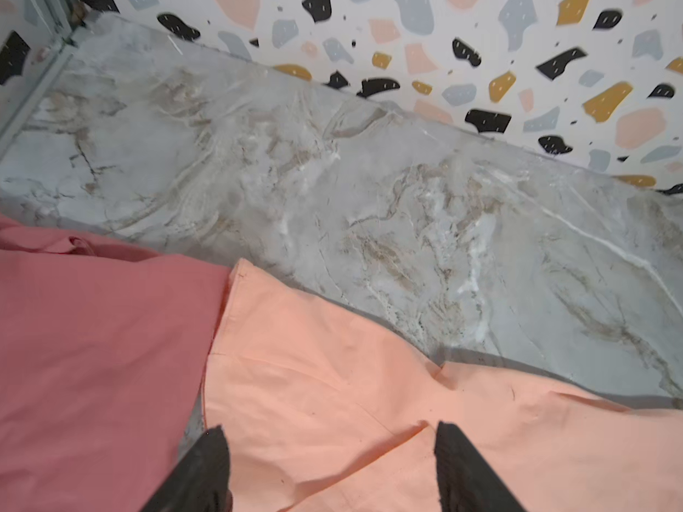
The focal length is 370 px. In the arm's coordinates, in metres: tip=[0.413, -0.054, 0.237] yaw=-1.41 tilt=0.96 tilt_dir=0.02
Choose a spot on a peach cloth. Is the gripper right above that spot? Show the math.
Peach cloth: pixel (327, 402)
Going straight down, the gripper lands at: (271, 447)
Offset right in the image ≈ 0.045 m
Offset up in the image ≈ 0.031 m
Image right, in the arm's axes = (cos(yaw), sin(yaw)) = (cos(-1.41), sin(-1.41)) = (0.160, -0.987)
Image up, in the arm's axes = (-sin(yaw), cos(yaw)) = (0.987, 0.160)
Move = offset right · image right + offset up · image up = 0.045 · (0.160, -0.987) + 0.031 · (0.987, 0.160) = (0.038, -0.039) m
Target = tip + move = (0.413, -0.054) + (0.038, -0.039) = (0.451, -0.093) m
Distance to move = √(0.038² + (-0.039)²) = 0.054 m
Lined up (within 0.02 m)? 0.054 ≥ 0.02, so no
